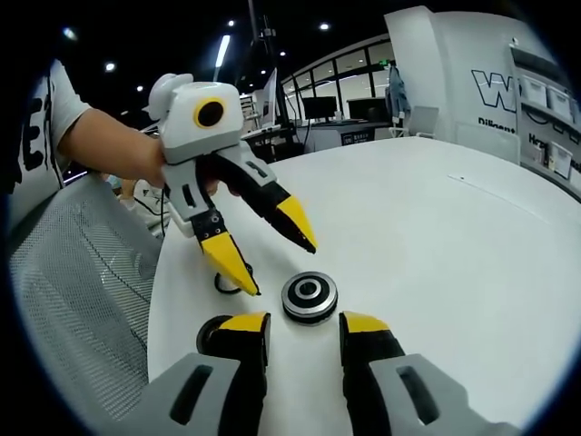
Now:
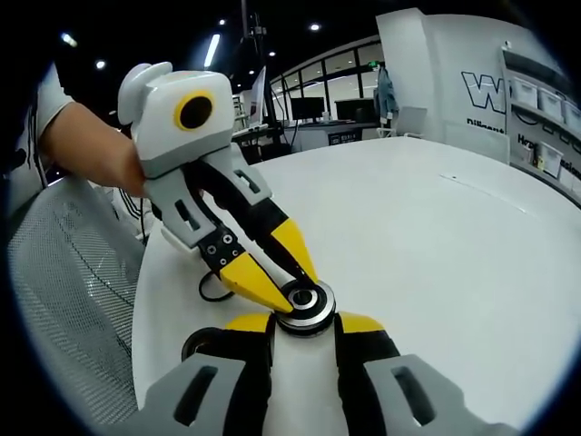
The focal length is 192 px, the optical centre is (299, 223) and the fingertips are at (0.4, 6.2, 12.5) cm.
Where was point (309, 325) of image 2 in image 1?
[312, 313]
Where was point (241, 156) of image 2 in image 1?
[250, 151]
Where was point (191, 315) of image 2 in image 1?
[206, 306]
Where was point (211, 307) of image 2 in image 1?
[226, 299]
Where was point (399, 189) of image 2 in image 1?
[407, 190]
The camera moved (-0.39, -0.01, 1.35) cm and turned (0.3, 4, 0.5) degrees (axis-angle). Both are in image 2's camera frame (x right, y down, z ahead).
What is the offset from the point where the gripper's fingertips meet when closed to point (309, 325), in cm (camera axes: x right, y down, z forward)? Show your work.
Same point in image 1: (312, 313)
Lens distortion: small
Without the rotation = (312, 313) rotated by (-0.3, -4, -0.5) degrees = (299, 314)
Disparity in y = 314 - 325 = -11 px
Pixels from centre = 314 - 223 = 91 px
Depth = (focal length * move down - pixels from centre * move ahead) / disparity = (192 * (-0.01) - 91 * 1.35) / (-11) = (-1.92 - 122.85) / (-11) = -124.77 / (-11) = 11.3 cm
Right of the camera: about 0.7 cm
Down from the camera: about 6.7 cm
Offset = (right, down, depth) - fingertips = (0.7, 6.7, 11.3) - (0.4, 6.2, 12.5) = (0.3, 0.5, -1.2) cm
Is that point where the fingertips would close? yes
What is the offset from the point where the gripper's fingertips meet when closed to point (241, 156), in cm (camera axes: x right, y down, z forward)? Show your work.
Same point in image 1: (250, 151)
Lens distortion: small
Without the rotation = (250, 151) rotated by (-0.3, -4, -0.5) degrees = (235, 151)
Disparity in x = 235 - 241 = -6 px, too small to triangulate
Depth: about 14.3 cm
Right of the camera: about -4.7 cm
Down from the camera: about -5.3 cm
Offset = (right, down, depth) - fingertips = (-4.7, -5.3, 14.3) - (0.4, 6.2, 12.5) = (-5.1, -11.5, 1.8) cm
Is that point where the fingertips would close? no
